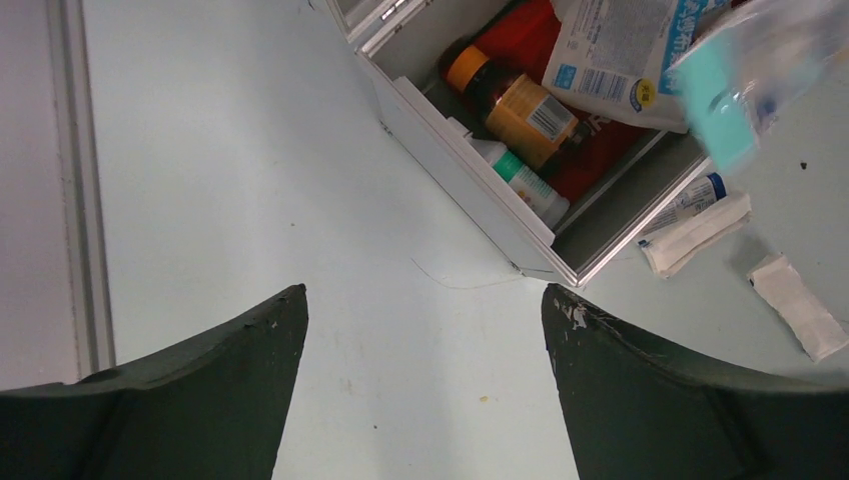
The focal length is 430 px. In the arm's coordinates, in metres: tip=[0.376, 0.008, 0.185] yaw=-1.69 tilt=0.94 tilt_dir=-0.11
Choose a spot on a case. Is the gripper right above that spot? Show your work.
Case: at (462, 180)
Where the gripper would land: (428, 281)
Error right in the image ≈ 0.019 m
Error up in the image ≈ 0.058 m
Image right, in the arm's axes = (cos(yaw), sin(yaw)) = (cos(-1.69), sin(-1.69)) = (-0.119, -0.993)
Image up, in the arm's axes = (-sin(yaw), cos(yaw)) = (0.993, -0.119)
Move = error right * image right + error up * image up = 0.019 * (-0.119, -0.993) + 0.058 * (0.993, -0.119) = (0.055, -0.026) m
New position = tip + move = (0.376, 0.008) + (0.055, -0.026) = (0.431, -0.018) m
Distance to move = sqrt(0.055^2 + (-0.026)^2) = 0.061 m
Lined up (within 0.02 m)? 0.061 >= 0.02, so no
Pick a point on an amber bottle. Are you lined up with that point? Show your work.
Amber bottle: at (515, 105)
Where the gripper would land: (428, 281)
Error right in the image ≈ 0.056 m
Error up in the image ≈ 0.113 m
Image right, in the arm's axes = (cos(yaw), sin(yaw)) = (cos(-1.69), sin(-1.69)) = (-0.119, -0.993)
Image up, in the arm's axes = (-sin(yaw), cos(yaw)) = (0.993, -0.119)
Move = error right * image right + error up * image up = 0.056 * (-0.119, -0.993) + 0.113 * (0.993, -0.119) = (0.106, -0.069) m
New position = tip + move = (0.376, 0.008) + (0.106, -0.069) = (0.482, -0.061) m
Distance to move = sqrt(0.106^2 + (-0.069)^2) = 0.126 m
Lined up (within 0.02 m)? 0.126 >= 0.02, so no
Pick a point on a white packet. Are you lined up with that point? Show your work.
White packet: at (612, 55)
Where the gripper would land: (428, 281)
Error right in the image ≈ 0.115 m
Error up in the image ≈ 0.142 m
Image right, in the arm's axes = (cos(yaw), sin(yaw)) = (cos(-1.69), sin(-1.69)) = (-0.119, -0.993)
Image up, in the arm's axes = (-sin(yaw), cos(yaw)) = (0.993, -0.119)
Move = error right * image right + error up * image up = 0.115 * (-0.119, -0.993) + 0.142 * (0.993, -0.119) = (0.127, -0.131) m
New position = tip + move = (0.376, 0.008) + (0.127, -0.131) = (0.503, -0.123) m
Distance to move = sqrt(0.127^2 + (-0.131)^2) = 0.182 m
Lined up (within 0.02 m)? 0.182 >= 0.02, so no
